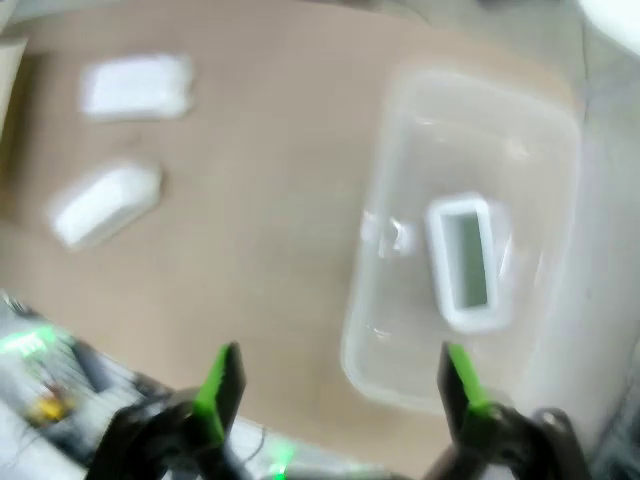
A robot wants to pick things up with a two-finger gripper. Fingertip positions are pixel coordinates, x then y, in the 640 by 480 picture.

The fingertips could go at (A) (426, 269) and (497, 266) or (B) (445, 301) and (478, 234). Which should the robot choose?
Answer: A

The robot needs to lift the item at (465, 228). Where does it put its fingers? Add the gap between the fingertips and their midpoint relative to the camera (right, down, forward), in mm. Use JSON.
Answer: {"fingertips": [[425, 260], [496, 260]], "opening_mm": 88, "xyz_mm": [166, 15, 402]}

